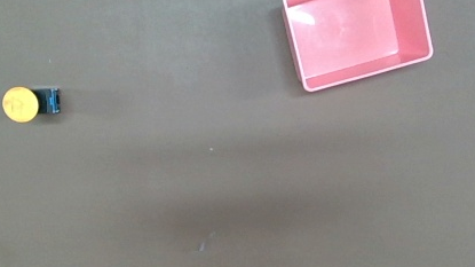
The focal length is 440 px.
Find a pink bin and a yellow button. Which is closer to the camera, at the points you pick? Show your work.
Pink bin: pixel (357, 25), depth ≈ 53.9 cm
Yellow button: pixel (20, 100), depth ≈ 48.0 cm
Compare the depths: 48.0 < 53.9
Answer: yellow button
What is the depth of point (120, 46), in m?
0.549
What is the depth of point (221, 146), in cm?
57.4
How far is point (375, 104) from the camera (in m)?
0.562
